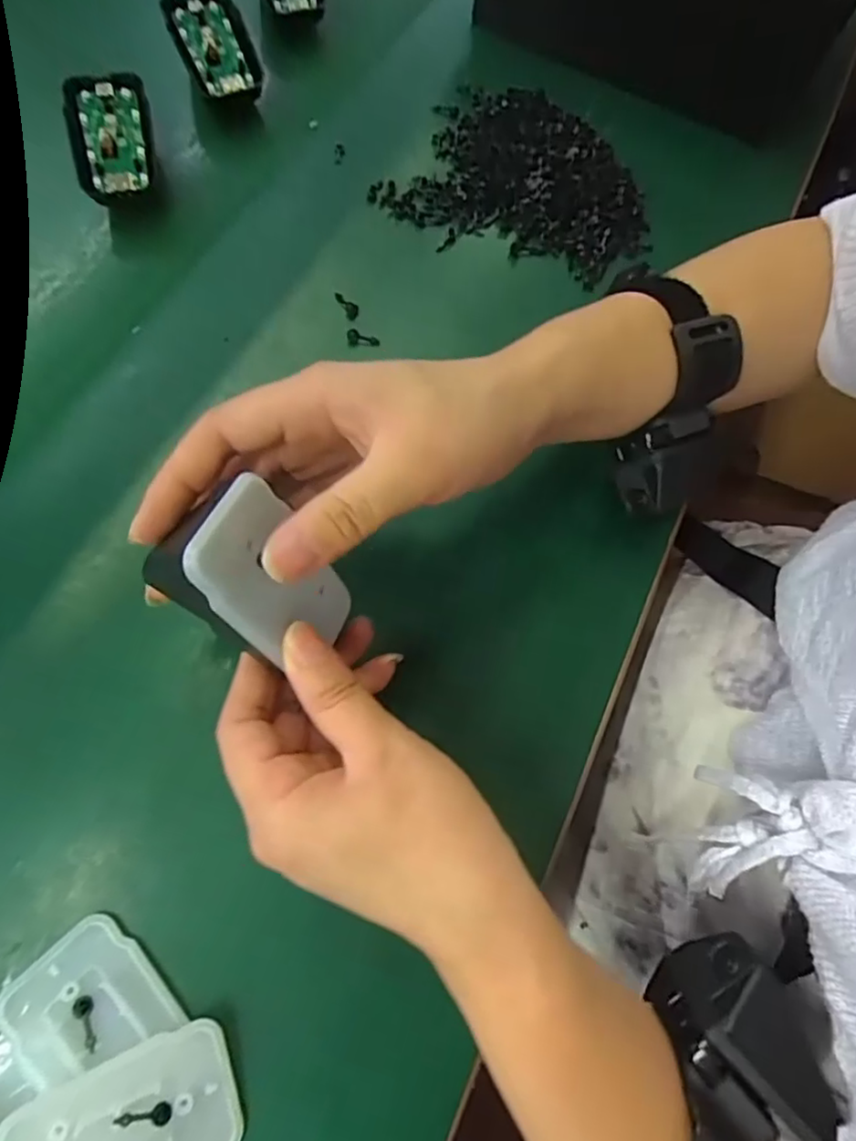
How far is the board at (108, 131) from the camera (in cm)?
34.5
